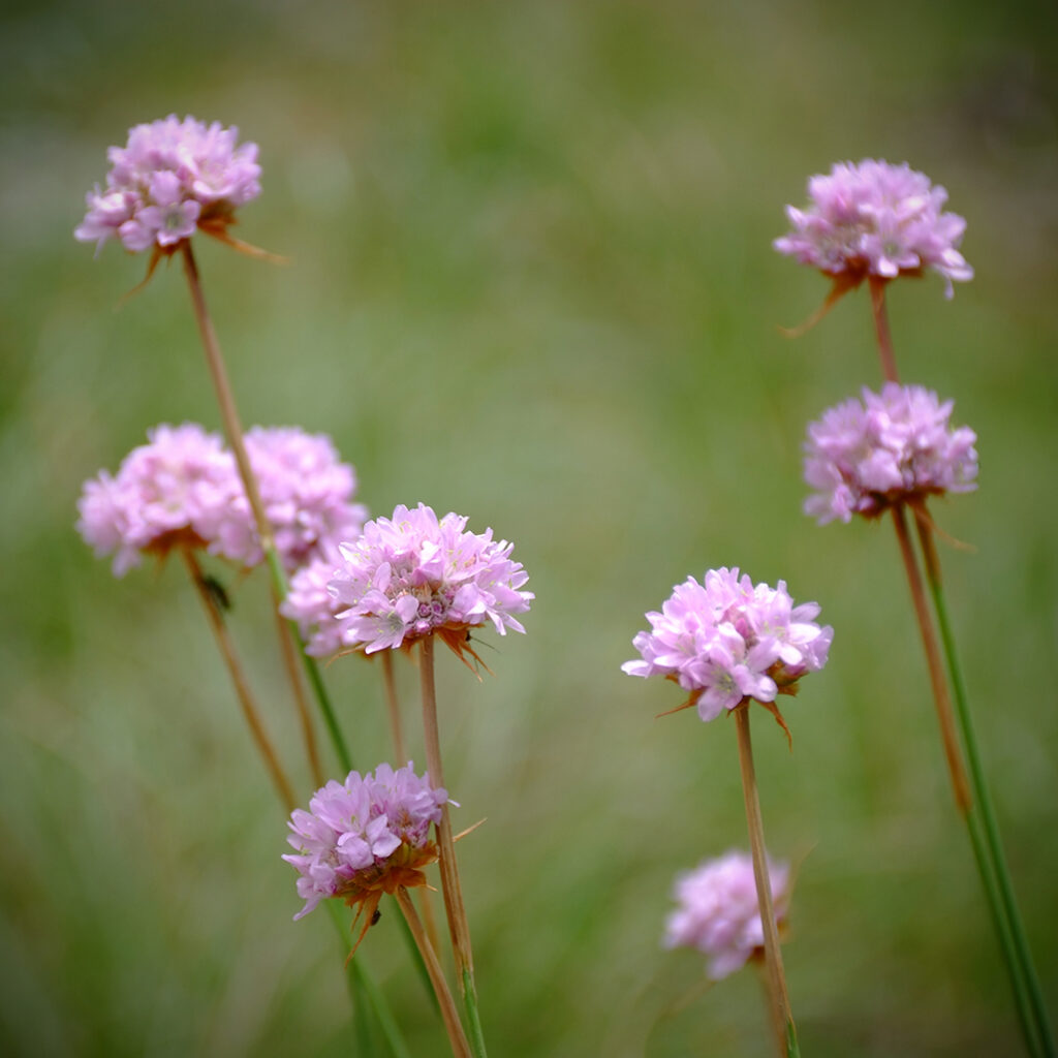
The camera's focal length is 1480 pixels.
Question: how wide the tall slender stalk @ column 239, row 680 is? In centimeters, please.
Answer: Around 0.2 centimeters

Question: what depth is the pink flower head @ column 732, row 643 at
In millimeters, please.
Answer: Around 146 millimeters

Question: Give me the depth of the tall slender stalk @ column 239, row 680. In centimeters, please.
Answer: Around 19.0 centimeters

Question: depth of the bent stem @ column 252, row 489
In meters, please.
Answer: Around 0.178 meters

